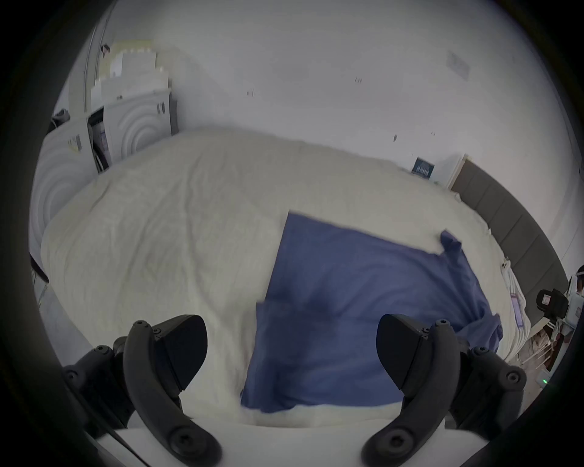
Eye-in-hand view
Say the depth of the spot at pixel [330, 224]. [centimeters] 37.8 cm
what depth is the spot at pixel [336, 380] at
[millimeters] 166 mm
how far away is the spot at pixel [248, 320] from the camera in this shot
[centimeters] 21.4 cm
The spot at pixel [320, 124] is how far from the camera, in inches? 36.5 in
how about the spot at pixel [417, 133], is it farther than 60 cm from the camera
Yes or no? Yes
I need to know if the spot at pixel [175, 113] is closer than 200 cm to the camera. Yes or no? Yes
